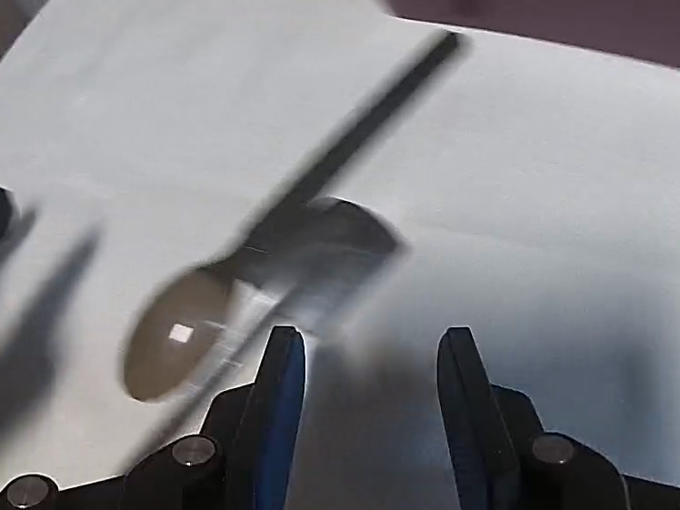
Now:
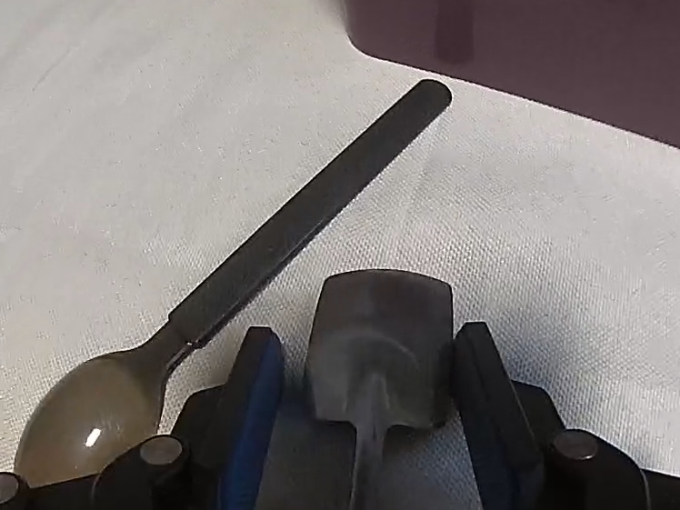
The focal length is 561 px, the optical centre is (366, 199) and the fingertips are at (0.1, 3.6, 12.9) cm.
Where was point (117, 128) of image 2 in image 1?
[197, 102]
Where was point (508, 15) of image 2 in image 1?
out of view
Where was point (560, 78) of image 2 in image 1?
[560, 18]
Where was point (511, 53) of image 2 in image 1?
[516, 2]
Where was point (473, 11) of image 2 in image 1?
out of view
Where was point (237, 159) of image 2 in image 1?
[296, 114]
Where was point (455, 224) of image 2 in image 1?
[472, 150]
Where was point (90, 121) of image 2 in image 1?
[173, 99]
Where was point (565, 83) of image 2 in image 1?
[565, 21]
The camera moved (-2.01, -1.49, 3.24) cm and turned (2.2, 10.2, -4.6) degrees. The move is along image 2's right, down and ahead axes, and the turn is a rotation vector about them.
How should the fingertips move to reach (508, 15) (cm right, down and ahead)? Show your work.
Match in image 1: out of view, so can't triangulate
Depth by eye ≈ 14.5 cm
Right of the camera ≈ 3.9 cm
Down from the camera ≈ -5.1 cm
From the fingertips = (right, down, depth) - fingertips = (3.9, -5.1, 14.5) - (0.1, 3.6, 12.9) = (3.8, -8.7, 1.6) cm
Is that point where the fingertips would close? no
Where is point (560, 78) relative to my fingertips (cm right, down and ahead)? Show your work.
Match in image 1: (560, 18)
Lens distortion: large, but it has little effect on this depth
With the camera's turn undone = (560, 18) rotated by (-2.2, -10.2, 4.6) degrees = (464, 60)
Disparity in x = 464 - 560 = -96 px
Pixels from centre = 464 - 366 = 98 px
Depth = (focal length × move right - pixels from centre × move ahead) / disparity = (561 × (-2.01) - 98 × 3.24) / (-96) = (-1127.61 - 317.52) / (-96) = -1445.13 / (-96) = 15.1 cm
Right of the camera ≈ 5.5 cm
Down from the camera ≈ -3.5 cm
From the fingertips = (right, down, depth) - fingertips = (5.5, -3.5, 15.1) - (0.1, 3.6, 12.9) = (5.4, -7.1, 2.2) cm
Is that point where the fingertips would close? no
